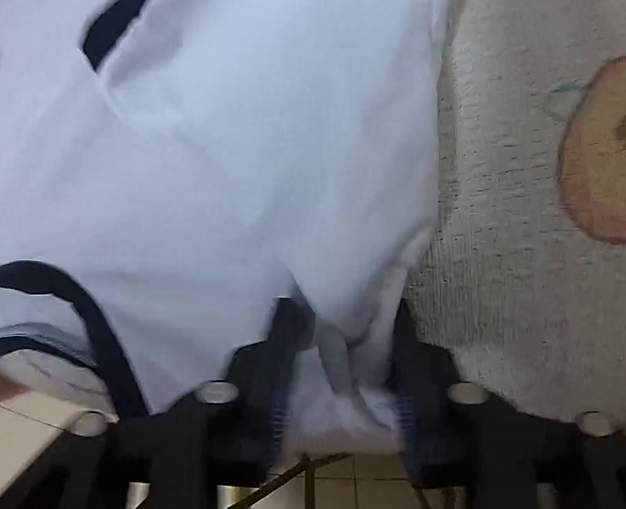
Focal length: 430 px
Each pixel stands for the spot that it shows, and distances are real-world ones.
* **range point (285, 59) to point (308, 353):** 3.0 inches
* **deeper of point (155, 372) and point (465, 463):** point (155, 372)
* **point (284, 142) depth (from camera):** 4.2 inches
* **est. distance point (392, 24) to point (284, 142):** 1.6 inches
